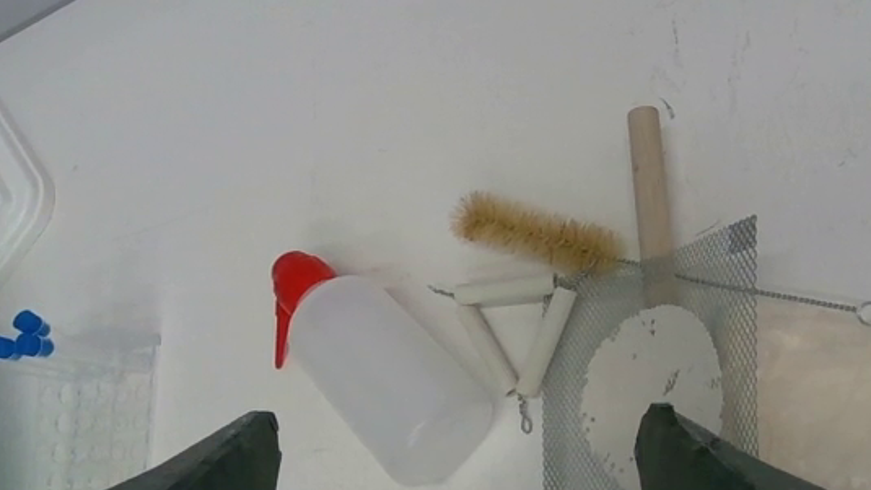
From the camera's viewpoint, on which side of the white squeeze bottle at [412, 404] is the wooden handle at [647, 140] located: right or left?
right
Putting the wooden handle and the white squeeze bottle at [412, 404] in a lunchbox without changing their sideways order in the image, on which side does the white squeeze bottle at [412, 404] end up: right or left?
left
